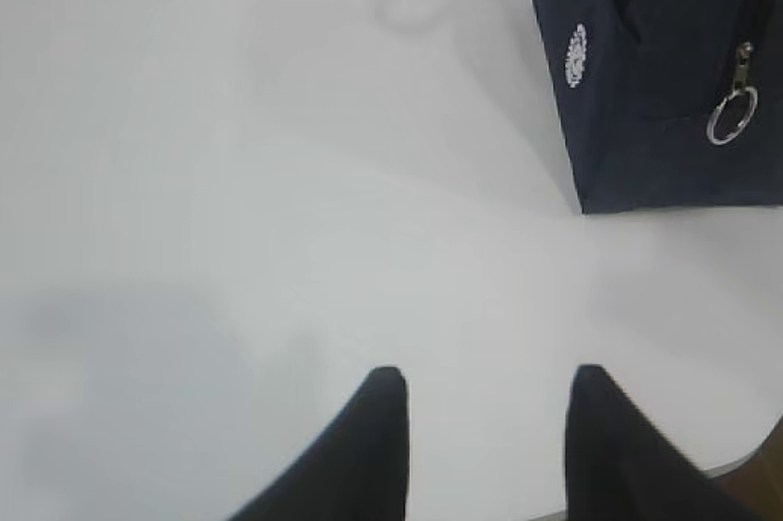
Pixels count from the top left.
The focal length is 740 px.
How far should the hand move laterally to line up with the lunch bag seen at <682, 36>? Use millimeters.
right by 86
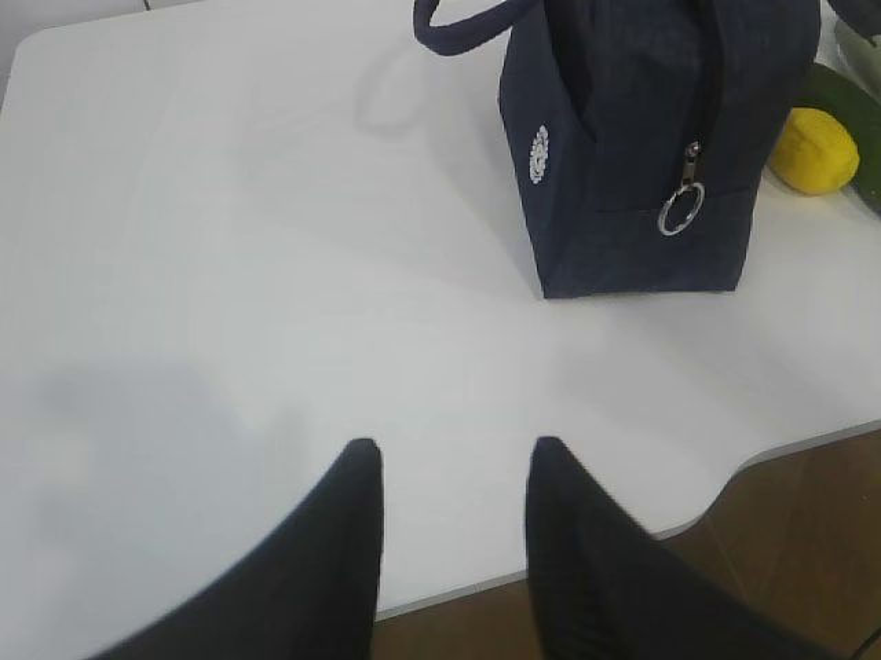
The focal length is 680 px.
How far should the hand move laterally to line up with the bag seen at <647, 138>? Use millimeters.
right by 93
